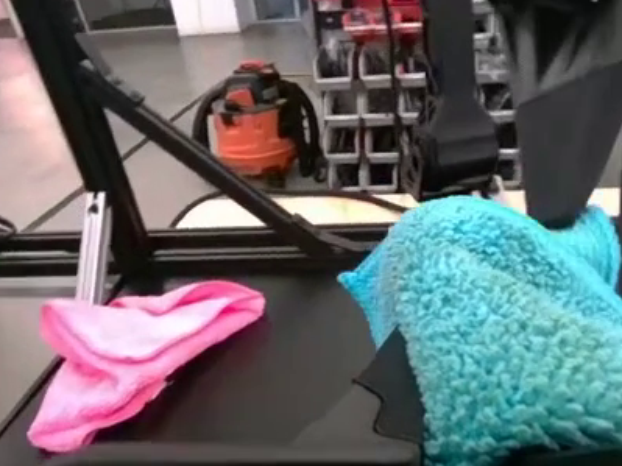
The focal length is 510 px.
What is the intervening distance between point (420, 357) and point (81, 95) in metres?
0.51

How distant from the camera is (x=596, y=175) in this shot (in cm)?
10.7

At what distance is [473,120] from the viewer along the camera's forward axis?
45.8 centimetres

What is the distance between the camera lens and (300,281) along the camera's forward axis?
0.55 m

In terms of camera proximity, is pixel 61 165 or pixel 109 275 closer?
pixel 109 275

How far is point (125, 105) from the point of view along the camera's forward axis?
0.51 meters

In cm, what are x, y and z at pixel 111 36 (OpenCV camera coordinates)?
(-214.3, -213.2, 589.5)

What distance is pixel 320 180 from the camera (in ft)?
8.44

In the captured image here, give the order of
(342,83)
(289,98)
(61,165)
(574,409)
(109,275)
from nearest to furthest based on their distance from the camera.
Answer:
(574,409) < (109,275) < (342,83) < (289,98) < (61,165)

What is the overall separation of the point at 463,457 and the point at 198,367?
431 mm

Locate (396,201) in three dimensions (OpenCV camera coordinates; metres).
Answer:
(0.116, -0.041, 0.671)

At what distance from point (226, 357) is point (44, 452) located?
0.490 feet

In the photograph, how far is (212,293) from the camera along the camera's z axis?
499mm

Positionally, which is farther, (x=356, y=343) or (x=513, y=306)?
(x=356, y=343)

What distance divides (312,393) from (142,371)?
134 mm

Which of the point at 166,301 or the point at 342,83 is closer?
the point at 166,301

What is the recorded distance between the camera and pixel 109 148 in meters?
0.54

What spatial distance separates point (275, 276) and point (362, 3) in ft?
5.65

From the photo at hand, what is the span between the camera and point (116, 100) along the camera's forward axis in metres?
0.51

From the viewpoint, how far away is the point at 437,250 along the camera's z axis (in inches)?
3.33

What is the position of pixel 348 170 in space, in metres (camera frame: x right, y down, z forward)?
(0.175, -0.279, 2.289)

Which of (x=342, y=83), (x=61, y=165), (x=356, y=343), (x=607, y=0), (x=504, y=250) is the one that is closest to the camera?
(x=504, y=250)

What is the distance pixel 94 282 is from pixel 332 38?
1.78 m
